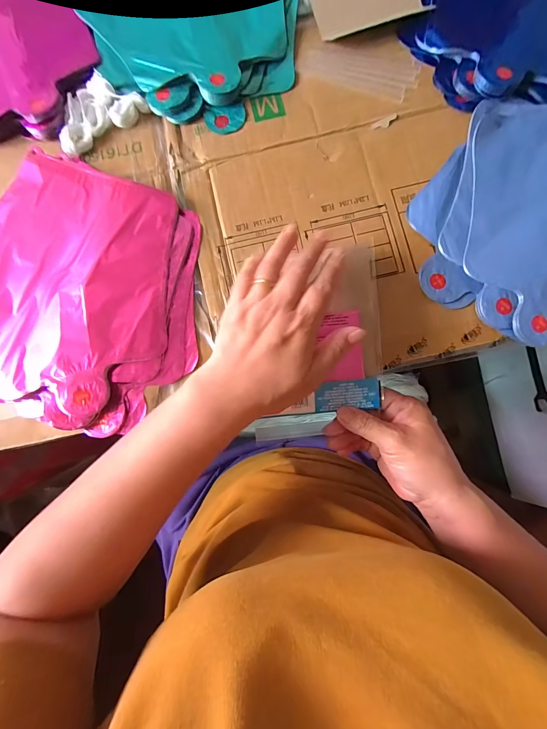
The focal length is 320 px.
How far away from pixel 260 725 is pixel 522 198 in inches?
16.69

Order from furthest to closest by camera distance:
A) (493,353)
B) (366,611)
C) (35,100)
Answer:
(493,353) → (35,100) → (366,611)

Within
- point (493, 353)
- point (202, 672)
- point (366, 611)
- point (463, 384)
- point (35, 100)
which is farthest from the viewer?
point (463, 384)

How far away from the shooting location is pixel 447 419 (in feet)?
2.78

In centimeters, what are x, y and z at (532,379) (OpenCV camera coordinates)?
(39.4, 2.3, 48.9)

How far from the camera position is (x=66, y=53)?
35.6 centimetres

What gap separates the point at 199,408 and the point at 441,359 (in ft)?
0.74

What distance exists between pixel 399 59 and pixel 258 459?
0.48m

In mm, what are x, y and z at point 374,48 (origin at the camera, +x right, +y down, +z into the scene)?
(110, -343, 348)

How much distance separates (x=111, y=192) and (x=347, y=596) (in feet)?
1.26

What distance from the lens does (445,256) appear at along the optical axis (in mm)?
304

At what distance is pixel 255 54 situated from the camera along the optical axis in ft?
1.12

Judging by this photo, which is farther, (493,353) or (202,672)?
(493,353)

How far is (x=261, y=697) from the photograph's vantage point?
13.9cm

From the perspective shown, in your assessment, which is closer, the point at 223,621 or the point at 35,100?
the point at 223,621

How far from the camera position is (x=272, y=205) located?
1.061ft

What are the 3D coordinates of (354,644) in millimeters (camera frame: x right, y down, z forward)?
(40, 139, 159)

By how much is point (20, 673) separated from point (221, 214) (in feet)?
1.18

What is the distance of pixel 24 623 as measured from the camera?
0.604ft

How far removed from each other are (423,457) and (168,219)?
0.32 meters

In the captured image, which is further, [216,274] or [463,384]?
[463,384]

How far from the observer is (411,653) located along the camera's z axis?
0.15m

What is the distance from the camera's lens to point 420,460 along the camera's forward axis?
261 mm
